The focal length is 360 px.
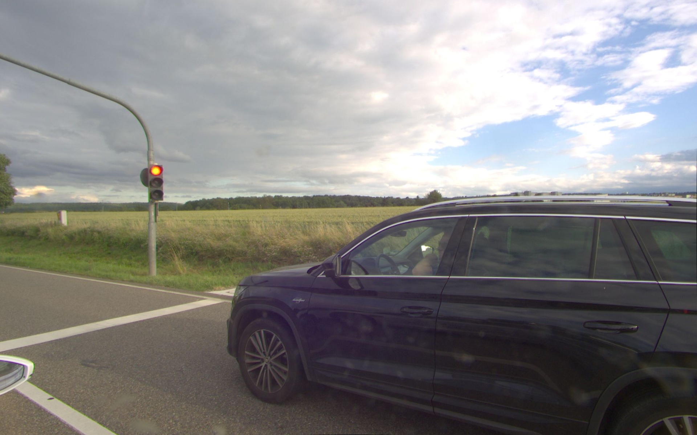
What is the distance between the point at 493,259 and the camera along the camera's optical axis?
2.39 metres

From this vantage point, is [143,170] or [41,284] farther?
[143,170]

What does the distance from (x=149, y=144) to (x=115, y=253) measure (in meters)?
9.90

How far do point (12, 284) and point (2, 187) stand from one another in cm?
3630

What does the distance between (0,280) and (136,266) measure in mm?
4019

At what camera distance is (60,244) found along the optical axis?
74.1 ft

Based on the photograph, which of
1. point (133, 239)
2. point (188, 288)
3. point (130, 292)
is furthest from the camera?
point (133, 239)

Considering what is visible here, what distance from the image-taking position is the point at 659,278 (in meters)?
1.80

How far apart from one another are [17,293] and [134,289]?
254 cm

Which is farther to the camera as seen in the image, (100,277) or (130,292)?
(100,277)

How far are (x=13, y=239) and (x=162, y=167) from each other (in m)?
25.7

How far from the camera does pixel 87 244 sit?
2094cm

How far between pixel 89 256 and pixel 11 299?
1296 cm

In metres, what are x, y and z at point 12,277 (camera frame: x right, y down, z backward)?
(-10.27, 1.56, -10.89)

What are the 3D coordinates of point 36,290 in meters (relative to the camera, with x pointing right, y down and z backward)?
(-7.49, 1.52, -8.55)

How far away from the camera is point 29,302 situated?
7123mm

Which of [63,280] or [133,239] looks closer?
[63,280]

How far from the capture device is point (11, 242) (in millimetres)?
26997

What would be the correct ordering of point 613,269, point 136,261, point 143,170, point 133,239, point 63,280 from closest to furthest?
point 613,269, point 63,280, point 143,170, point 136,261, point 133,239

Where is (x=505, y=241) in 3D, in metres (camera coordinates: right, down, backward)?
(1.01, 0.11, -2.30)

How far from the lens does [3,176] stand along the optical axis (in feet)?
119

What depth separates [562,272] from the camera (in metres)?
2.14

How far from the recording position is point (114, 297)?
7.60 metres
